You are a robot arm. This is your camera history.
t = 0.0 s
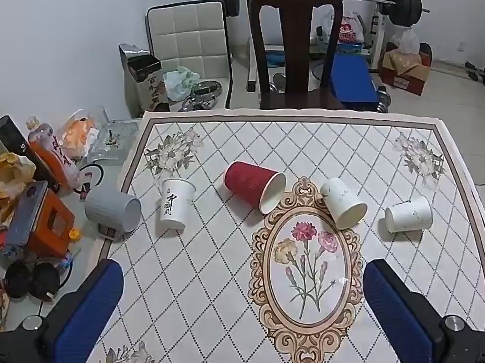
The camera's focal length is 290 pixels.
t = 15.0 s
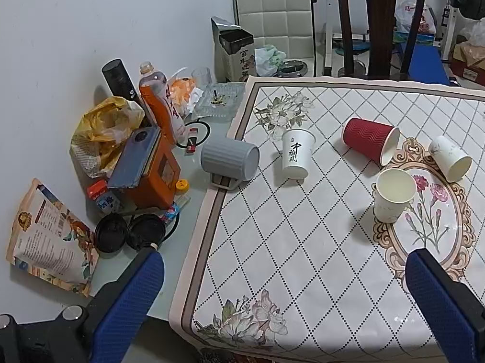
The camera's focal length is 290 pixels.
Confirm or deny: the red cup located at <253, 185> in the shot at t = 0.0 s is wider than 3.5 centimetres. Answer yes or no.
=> yes
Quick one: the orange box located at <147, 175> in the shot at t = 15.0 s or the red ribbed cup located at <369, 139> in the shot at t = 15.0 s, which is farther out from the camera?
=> the red ribbed cup
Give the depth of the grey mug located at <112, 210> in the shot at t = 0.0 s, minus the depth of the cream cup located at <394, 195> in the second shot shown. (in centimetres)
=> 7.2 centimetres
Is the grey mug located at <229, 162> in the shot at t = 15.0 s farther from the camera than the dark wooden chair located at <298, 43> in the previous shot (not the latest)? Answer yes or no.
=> no
